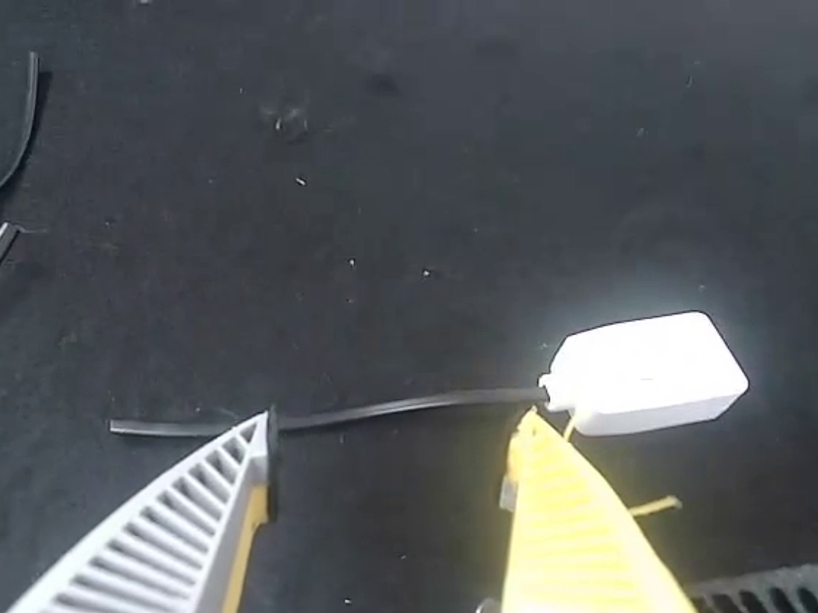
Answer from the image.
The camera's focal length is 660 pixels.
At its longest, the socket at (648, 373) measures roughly 5.6 centimeters.
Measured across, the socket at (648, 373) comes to 3.5 centimeters.
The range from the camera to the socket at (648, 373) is 19.6 centimeters.
